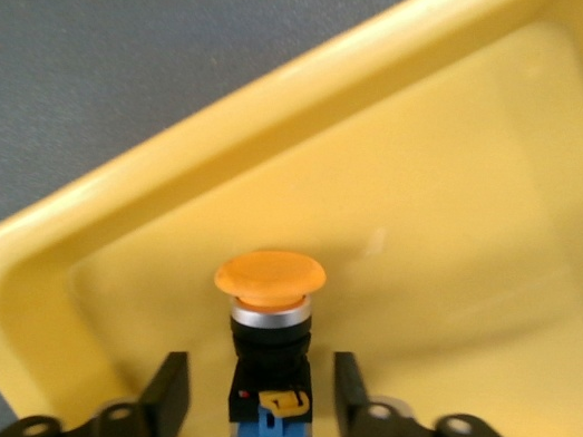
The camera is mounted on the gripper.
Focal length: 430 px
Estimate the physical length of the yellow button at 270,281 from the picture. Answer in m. Roughly 0.036 meters
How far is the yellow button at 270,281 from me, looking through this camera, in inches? Roughly 5.4 inches
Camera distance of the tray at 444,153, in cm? Roughly 16.1 centimeters
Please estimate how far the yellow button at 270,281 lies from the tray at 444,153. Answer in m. Roughly 0.082 meters
